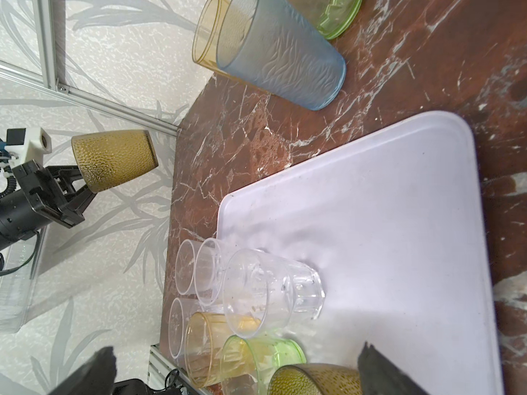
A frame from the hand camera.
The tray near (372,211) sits 210 mm from the gripper's fingertips.
